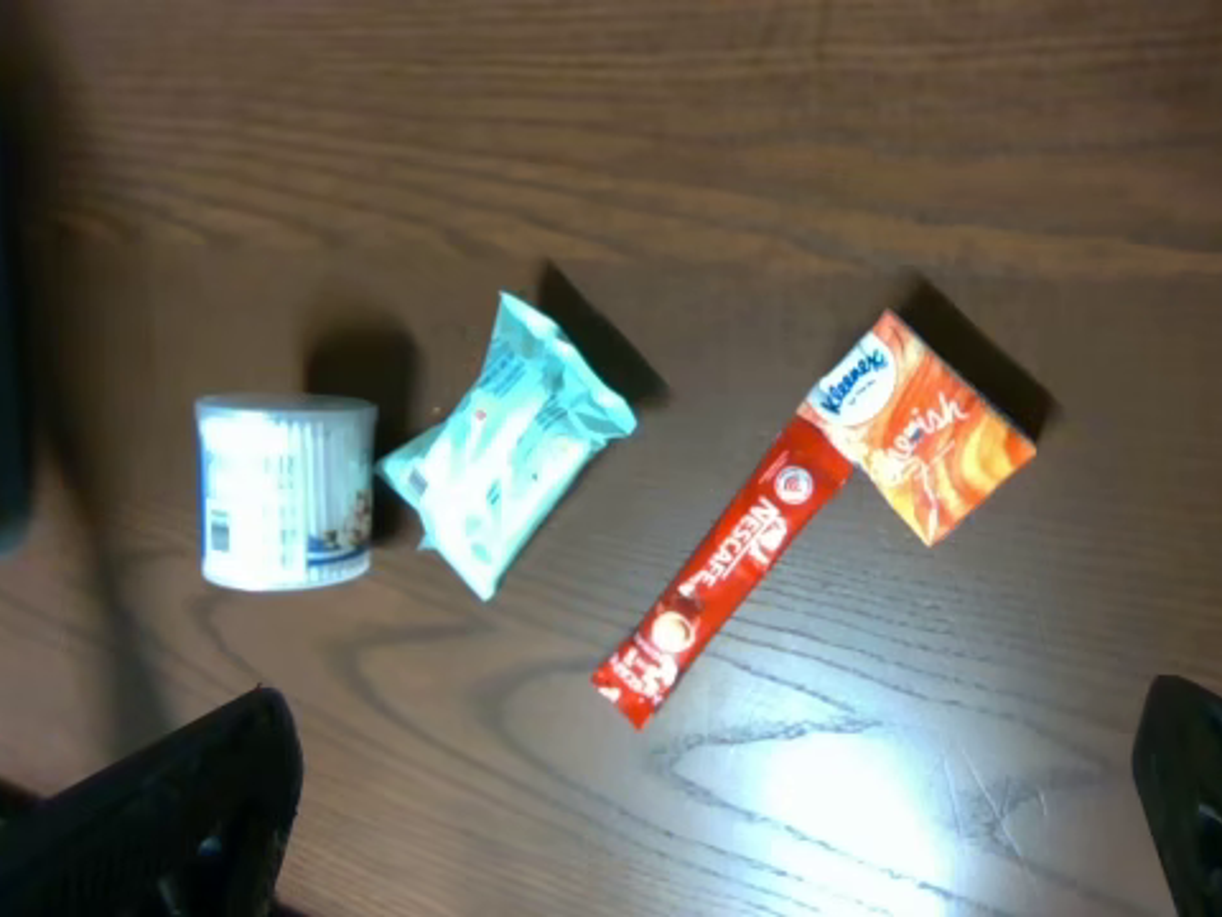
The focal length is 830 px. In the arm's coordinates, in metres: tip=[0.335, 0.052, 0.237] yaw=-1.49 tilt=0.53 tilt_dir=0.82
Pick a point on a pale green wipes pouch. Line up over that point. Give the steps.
Pale green wipes pouch: pixel (487, 469)
Spot straight below the gripper: (927, 527)
Error right in the picture: about -0.190 m
Error up in the picture: about 0.014 m
Picture right, in the arm's axes = (cos(yaw), sin(yaw)) = (cos(-1.49), sin(-1.49)) = (0.081, -0.997)
Picture up, in the arm's axes = (-sin(yaw), cos(yaw)) = (0.997, 0.081)
Move = error right * picture right + error up * picture up = -0.190 * (0.081, -0.997) + 0.014 * (0.997, 0.081) = (-0.001, 0.191) m
New position = tip + move = (0.335, 0.052) + (-0.001, 0.191) = (0.334, 0.243) m
Length of the move = sqrt((-0.001)^2 + 0.191^2) = 0.191 m
Already lined up (within 0.02 m)? 0.191 >= 0.02, so no
